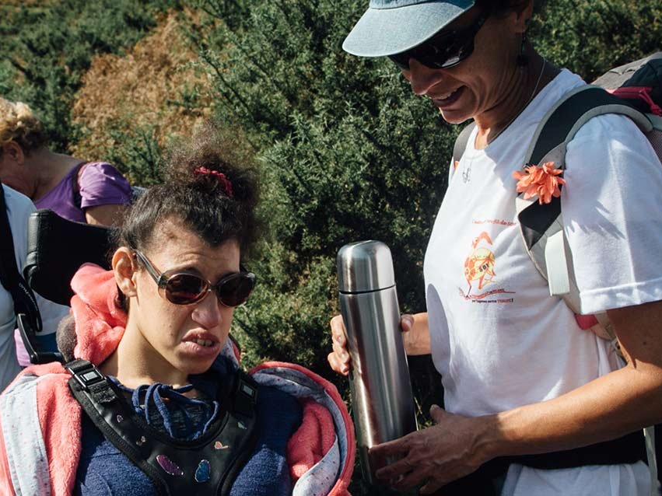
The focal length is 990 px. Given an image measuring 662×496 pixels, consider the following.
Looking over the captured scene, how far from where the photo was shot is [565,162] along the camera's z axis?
6.27 feet

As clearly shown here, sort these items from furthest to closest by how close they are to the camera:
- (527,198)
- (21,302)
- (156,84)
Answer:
(156,84) → (21,302) → (527,198)

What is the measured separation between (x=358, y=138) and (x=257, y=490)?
132 inches

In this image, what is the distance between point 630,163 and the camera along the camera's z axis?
73.3 inches

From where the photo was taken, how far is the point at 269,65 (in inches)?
242

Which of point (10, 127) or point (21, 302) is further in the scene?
point (10, 127)

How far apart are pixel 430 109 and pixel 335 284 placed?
104 cm

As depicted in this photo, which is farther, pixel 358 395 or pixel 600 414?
pixel 358 395

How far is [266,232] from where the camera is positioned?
255cm

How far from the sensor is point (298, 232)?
5.54 meters

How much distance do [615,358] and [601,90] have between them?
53 cm

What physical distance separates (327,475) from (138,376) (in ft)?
1.60

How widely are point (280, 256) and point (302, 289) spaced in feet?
0.82

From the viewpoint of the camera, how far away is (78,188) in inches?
172

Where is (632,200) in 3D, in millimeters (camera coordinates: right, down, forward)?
(539, -86, 1839)

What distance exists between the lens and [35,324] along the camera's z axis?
2.87m

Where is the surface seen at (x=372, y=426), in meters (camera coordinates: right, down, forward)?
(0.10, 0.43, 2.37)

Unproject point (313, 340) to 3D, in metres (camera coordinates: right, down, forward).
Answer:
(-0.10, 0.50, 5.33)

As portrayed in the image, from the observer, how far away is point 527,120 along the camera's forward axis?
2104 mm

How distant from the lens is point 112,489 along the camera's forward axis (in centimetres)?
202

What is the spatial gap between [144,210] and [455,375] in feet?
2.64

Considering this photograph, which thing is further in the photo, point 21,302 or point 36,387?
point 21,302

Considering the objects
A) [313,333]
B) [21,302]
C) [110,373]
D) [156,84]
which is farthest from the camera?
[156,84]
